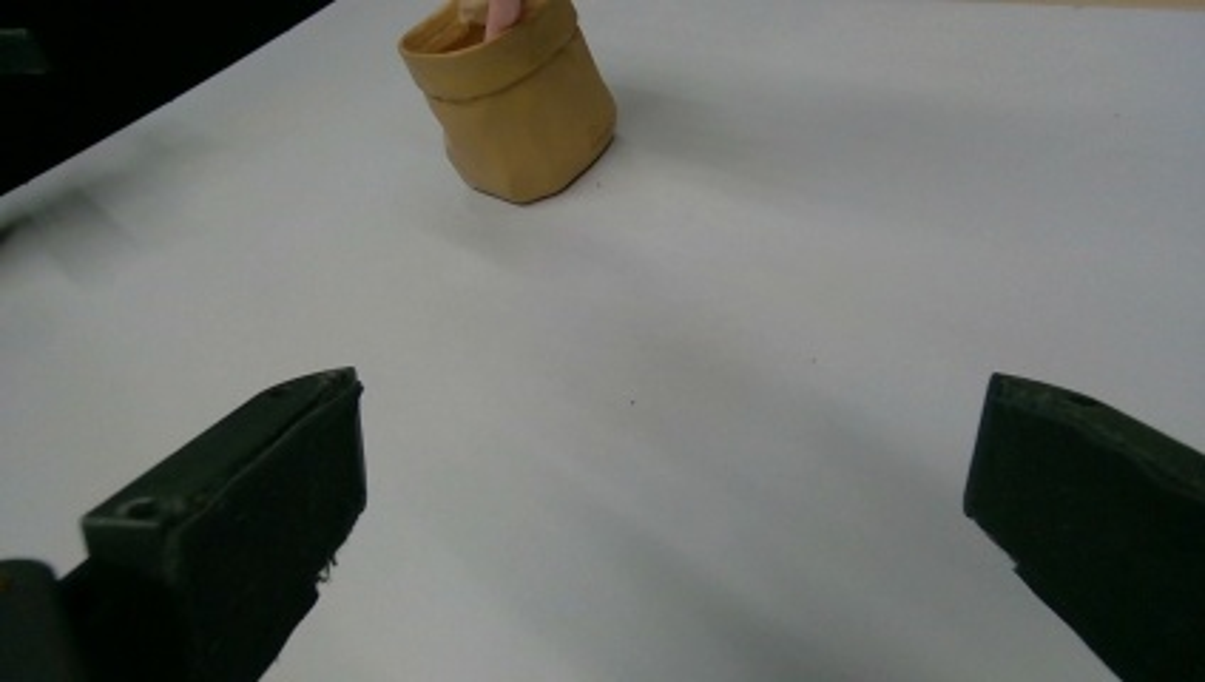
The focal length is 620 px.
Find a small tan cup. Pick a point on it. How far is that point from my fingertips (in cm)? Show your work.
Where the fingertips would meet: at (650, 377), depth ≈ 11.2 cm
Small tan cup: at (515, 92), depth ≈ 25.6 cm
Forward = object depth - fingertip depth = 25.6 - 11.2 = 14.4 cm
Right of the fingertips ≈ -4.4 cm
Down from the fingertips ≈ -11.0 cm
Straight-line distance = √(forward² + right² + down²) = √(14.4² + (-4.4)² + (-11.0)²) = 18.6 cm
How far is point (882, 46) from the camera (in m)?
0.31
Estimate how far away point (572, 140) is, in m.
0.28
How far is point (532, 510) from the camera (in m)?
0.19
